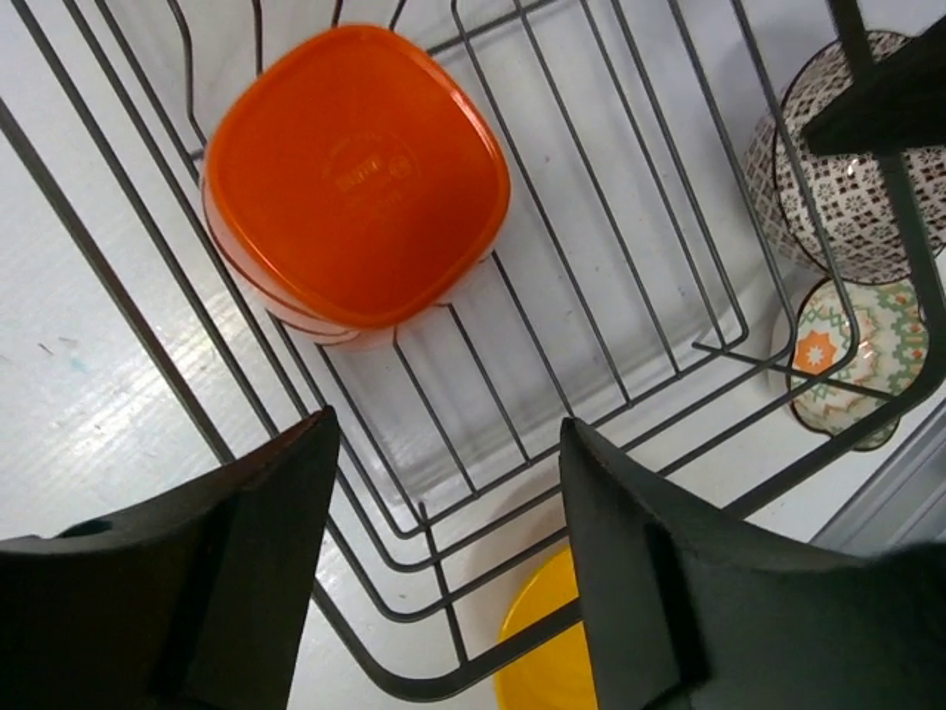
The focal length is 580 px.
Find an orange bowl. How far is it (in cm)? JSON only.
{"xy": [355, 178], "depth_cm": 17.6}
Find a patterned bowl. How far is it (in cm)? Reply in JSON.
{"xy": [835, 178], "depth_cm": 28.6}
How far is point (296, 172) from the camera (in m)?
0.171
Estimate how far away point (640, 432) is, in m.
0.322
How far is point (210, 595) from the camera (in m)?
0.079
